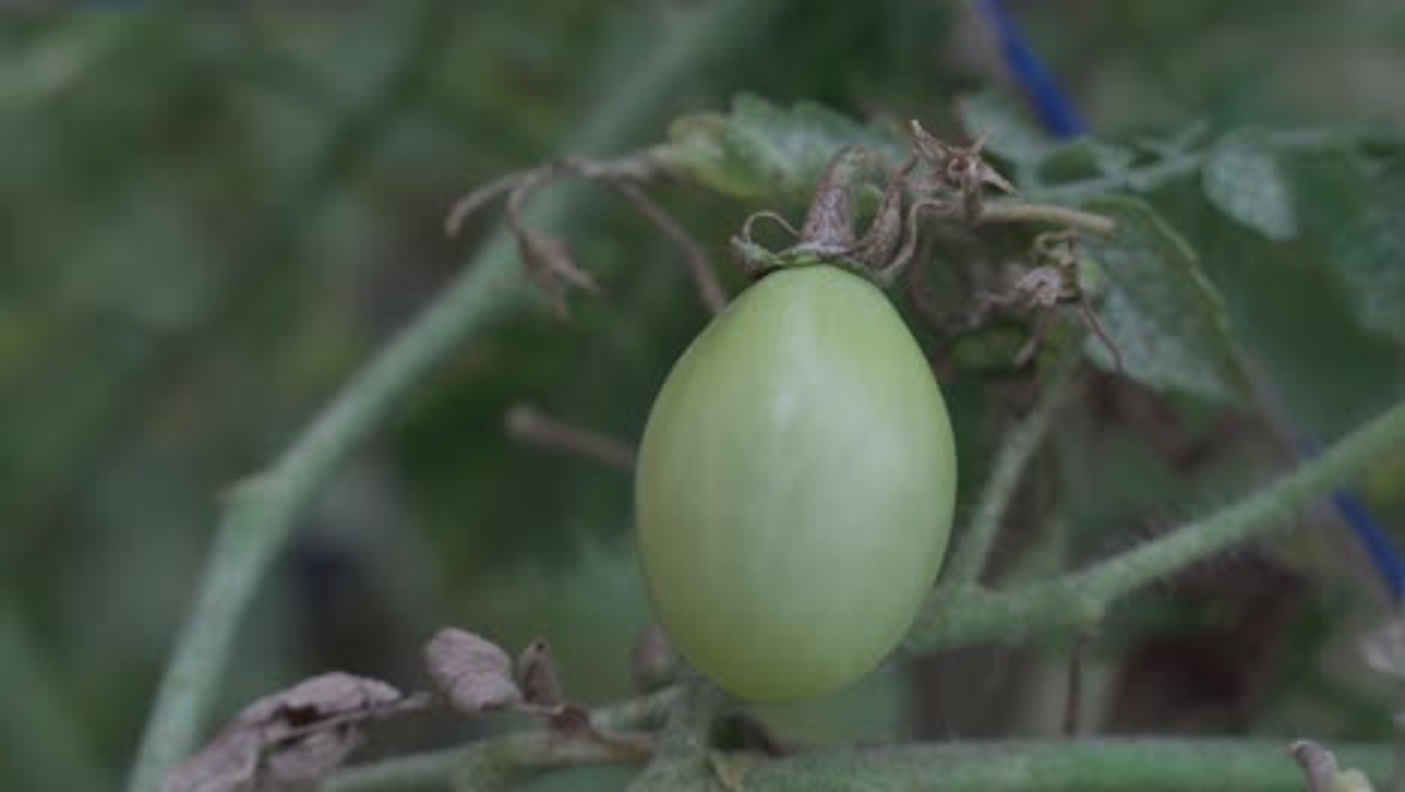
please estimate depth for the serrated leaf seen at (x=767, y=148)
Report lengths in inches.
The camera is 15.6 inches from the serrated leaf seen at (x=767, y=148).
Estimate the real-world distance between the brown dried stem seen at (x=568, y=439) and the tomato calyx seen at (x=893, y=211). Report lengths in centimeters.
Somewhere around 10.6 centimeters.
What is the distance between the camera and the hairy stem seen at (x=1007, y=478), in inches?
Roughly 15.1 inches from the viewpoint.
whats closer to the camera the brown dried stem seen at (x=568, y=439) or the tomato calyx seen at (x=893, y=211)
I'd say the tomato calyx.
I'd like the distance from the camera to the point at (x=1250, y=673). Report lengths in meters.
It's 0.478 meters away.
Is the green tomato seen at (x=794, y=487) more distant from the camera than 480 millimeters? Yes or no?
No.
